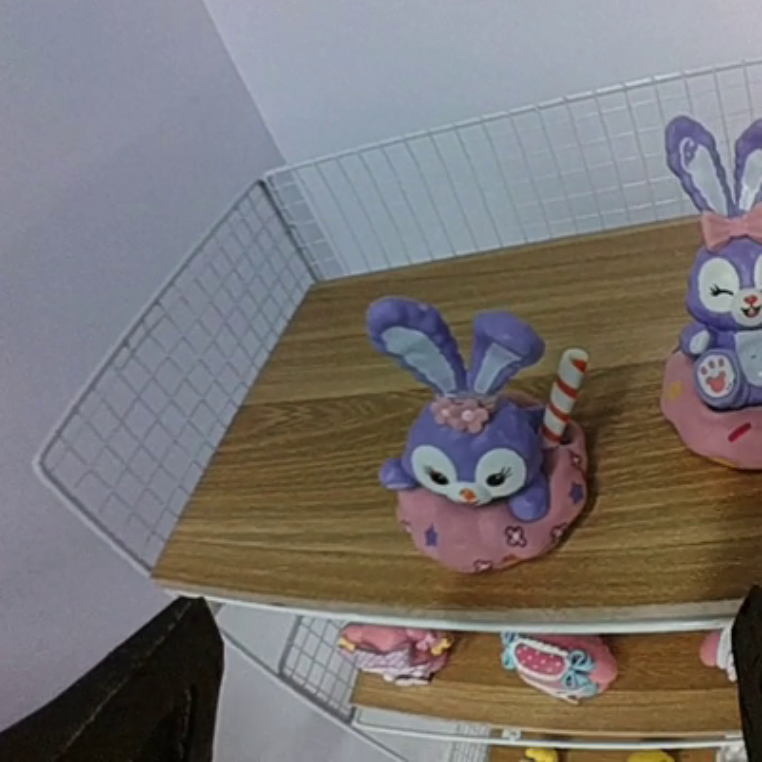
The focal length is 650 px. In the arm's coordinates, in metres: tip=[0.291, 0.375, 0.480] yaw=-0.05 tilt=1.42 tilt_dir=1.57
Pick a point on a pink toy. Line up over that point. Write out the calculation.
Pink toy: pixel (405, 656)
Going straight down, the gripper lands at: (575, 745)
Offset right in the image ~ -0.104 m
Offset up in the image ~ 0.090 m
Image right, in the arm's axes = (cos(yaw), sin(yaw)) = (cos(-0.05), sin(-0.05)) = (0.999, -0.050)
Image up, in the arm's axes = (-sin(yaw), cos(yaw)) = (0.050, 0.999)
Move = offset right * image right + offset up * image up = -0.104 * (0.999, -0.050) + 0.090 * (0.050, 0.999) = (-0.099, 0.095) m
Target = tip + move = (0.291, 0.375) + (-0.099, 0.095) = (0.192, 0.470) m
Length of the move = sqrt((-0.099)**2 + 0.095**2) = 0.137 m
Lined up before the move (within 0.02 m)? 0.137 >= 0.02, so no
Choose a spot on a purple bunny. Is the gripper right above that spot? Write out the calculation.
Purple bunny: pixel (755, 344)
Going straight down, the gripper lands at: (575, 745)
Offset right in the image ~ 0.073 m
Offset up in the image ~ 0.092 m
Image right, in the arm's axes = (cos(yaw), sin(yaw)) = (cos(-0.05), sin(-0.05)) = (0.999, -0.050)
Image up, in the arm's axes = (-sin(yaw), cos(yaw)) = (0.050, 0.999)
Move = offset right * image right + offset up * image up = 0.073 * (0.999, -0.050) + 0.092 * (0.050, 0.999) = (0.078, 0.088) m
Target = tip + move = (0.291, 0.375) + (0.078, 0.088) = (0.369, 0.463) m
Length of the move = sqrt(0.078**2 + 0.088**2) = 0.118 m
Lined up (within 0.02 m)? 0.118 >= 0.02, so no
